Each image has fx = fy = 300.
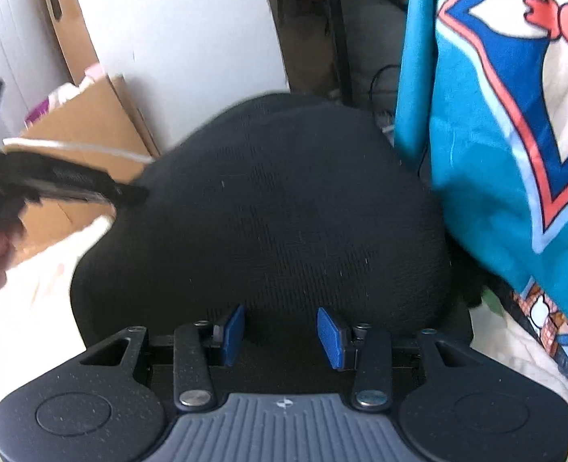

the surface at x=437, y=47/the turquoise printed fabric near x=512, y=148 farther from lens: the surface at x=437, y=47
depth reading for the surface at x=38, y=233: 46.7 cm
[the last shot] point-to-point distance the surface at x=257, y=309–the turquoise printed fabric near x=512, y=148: 16.7 cm
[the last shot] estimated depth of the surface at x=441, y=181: 19.2 cm
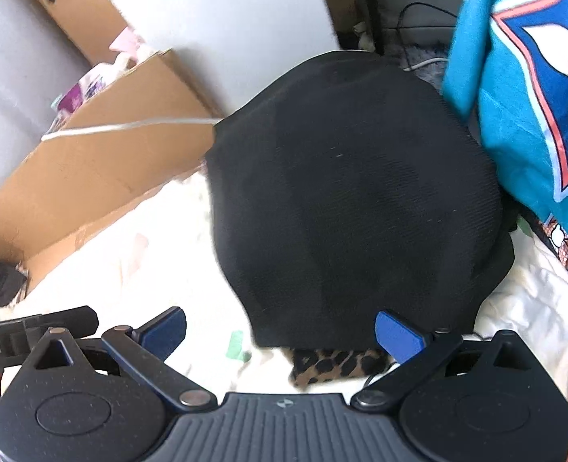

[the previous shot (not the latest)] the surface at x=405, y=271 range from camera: 16.9 cm
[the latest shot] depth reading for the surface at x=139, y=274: 41.9 cm
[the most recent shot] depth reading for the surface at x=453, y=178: 23.7 cm
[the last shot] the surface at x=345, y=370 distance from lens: 25.3 cm
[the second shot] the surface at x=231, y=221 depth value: 27.3 cm
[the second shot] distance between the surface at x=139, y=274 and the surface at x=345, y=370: 32.7 cm
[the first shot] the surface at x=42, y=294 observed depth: 33.3 cm
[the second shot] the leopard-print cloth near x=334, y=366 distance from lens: 25.8 cm
